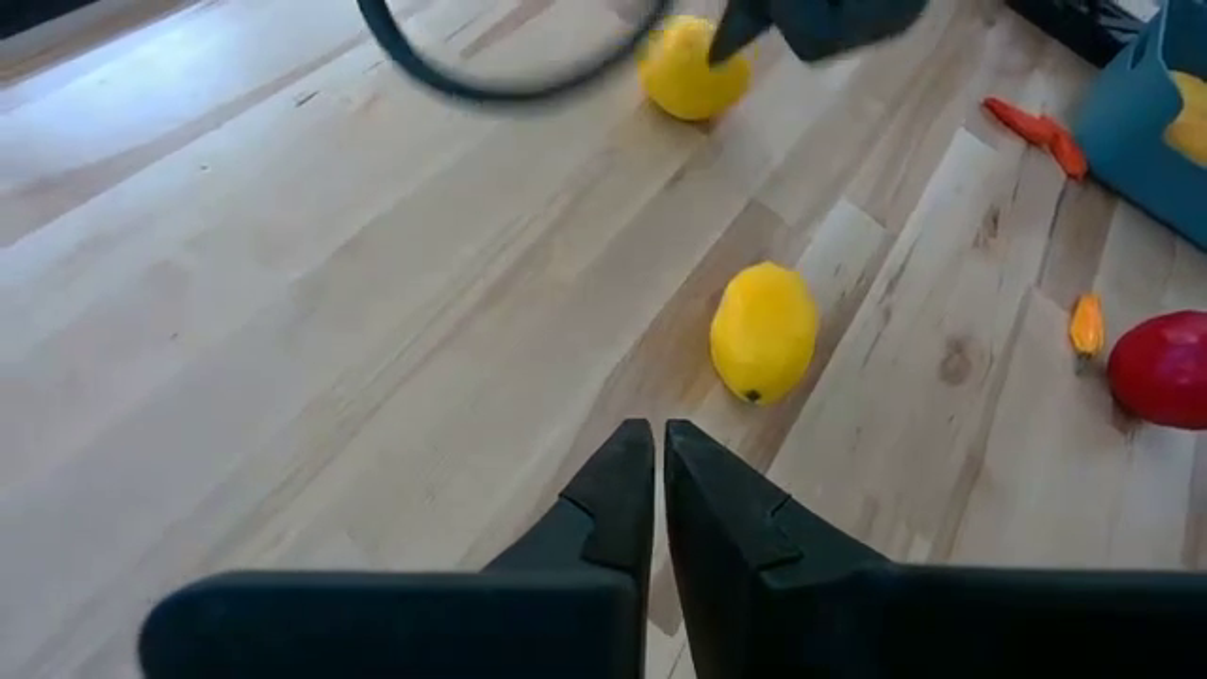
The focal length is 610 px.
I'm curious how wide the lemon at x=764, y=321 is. Around 4.6 centimeters
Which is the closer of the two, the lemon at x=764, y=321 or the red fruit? The lemon
